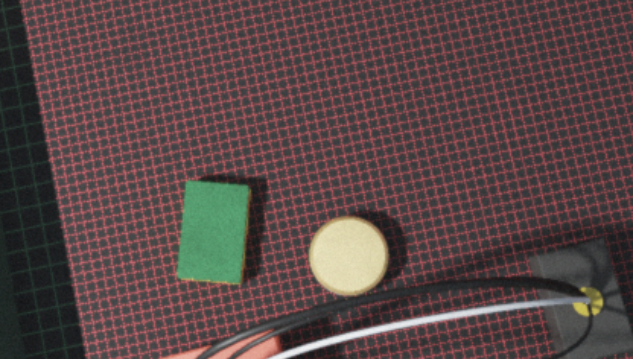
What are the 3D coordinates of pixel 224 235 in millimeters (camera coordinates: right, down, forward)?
(-101, 61, 1295)

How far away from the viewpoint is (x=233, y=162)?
133.7cm

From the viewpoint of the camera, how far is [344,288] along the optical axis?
1.285 metres

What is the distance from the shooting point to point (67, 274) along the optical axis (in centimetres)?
206.5

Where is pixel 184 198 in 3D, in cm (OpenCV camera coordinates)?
(-14.5, 2.1, 130.1)

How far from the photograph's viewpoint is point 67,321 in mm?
2055

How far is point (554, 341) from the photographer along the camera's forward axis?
1300 mm

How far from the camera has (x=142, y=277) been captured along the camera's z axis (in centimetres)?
132.2

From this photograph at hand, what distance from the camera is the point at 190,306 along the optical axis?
131.8 cm

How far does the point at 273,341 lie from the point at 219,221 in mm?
153

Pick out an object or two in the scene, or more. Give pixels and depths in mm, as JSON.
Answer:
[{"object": "can", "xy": [349, 256], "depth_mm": 1289}]

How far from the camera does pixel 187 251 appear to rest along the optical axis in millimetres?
1293
